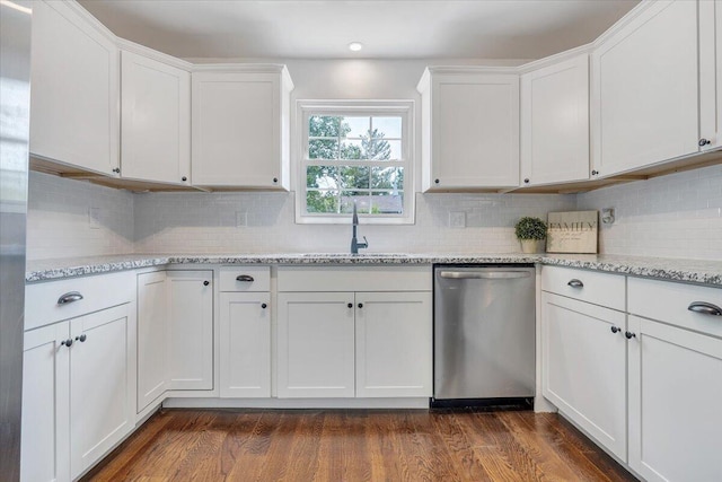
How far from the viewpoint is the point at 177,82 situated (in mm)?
2324

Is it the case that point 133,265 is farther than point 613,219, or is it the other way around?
point 613,219

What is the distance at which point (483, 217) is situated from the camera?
9.11 ft

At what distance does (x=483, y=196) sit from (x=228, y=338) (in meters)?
2.07

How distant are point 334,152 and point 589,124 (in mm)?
1759

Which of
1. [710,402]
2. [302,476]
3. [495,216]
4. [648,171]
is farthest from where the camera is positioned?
[495,216]

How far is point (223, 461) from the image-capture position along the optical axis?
167 centimetres

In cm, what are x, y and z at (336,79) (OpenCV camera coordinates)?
(-19, -126, 278)

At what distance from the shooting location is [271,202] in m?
2.75

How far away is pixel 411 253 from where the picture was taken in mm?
2756

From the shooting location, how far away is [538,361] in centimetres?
214

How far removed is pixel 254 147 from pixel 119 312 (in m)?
1.27

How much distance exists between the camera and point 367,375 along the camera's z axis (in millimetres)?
2123

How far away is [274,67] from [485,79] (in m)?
1.42

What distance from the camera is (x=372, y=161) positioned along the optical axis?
2879 millimetres

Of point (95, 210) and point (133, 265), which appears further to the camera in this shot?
point (95, 210)

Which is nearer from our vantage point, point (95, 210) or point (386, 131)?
point (95, 210)

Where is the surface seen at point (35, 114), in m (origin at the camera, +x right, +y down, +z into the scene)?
(-1.39, -0.54, 1.53)

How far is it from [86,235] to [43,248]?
0.33 m

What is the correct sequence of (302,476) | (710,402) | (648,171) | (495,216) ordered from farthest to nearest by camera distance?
(495,216), (648,171), (302,476), (710,402)

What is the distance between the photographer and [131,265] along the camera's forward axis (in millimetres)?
1815

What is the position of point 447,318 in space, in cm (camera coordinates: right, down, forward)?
(51, 46, 212)

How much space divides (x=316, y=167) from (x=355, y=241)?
29.5 inches
